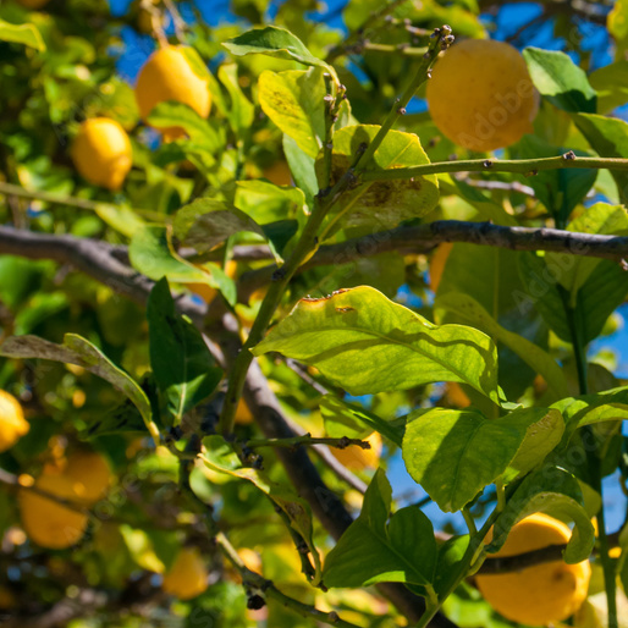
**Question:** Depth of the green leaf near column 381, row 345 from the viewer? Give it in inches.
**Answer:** 16.7 inches from the camera.

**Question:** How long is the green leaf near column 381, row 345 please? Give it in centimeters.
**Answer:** Around 8.2 centimeters long.

